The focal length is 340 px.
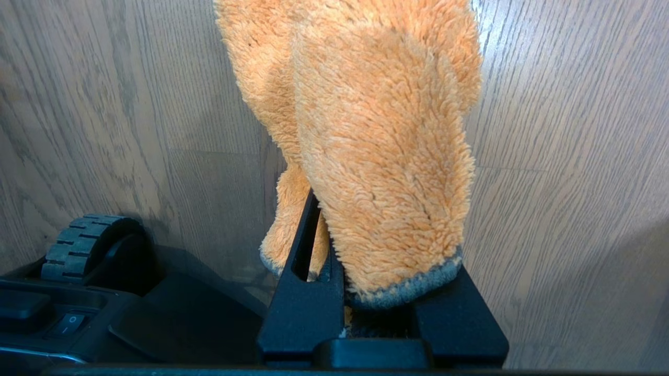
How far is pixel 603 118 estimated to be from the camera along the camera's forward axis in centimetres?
37.1

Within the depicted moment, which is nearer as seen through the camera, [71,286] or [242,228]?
[71,286]

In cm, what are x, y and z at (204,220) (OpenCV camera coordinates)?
(-18.3, 4.1, 47.2)

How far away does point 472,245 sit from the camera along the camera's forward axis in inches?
18.23

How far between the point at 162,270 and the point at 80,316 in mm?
204

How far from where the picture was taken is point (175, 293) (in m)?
0.42

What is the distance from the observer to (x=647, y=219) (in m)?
0.41

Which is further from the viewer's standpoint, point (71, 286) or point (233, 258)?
point (233, 258)

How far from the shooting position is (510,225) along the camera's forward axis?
44.1 centimetres

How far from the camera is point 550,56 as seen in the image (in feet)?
1.18

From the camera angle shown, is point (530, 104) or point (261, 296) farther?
point (261, 296)

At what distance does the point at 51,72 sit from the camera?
391 mm

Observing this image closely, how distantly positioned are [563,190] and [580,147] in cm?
5.6

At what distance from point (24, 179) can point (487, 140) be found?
612 millimetres

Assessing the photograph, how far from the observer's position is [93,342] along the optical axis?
279 millimetres

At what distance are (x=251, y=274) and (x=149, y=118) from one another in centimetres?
25.4

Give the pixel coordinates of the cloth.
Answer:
(377, 157)

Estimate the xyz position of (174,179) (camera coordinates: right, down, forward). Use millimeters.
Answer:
(-213, -15, 447)
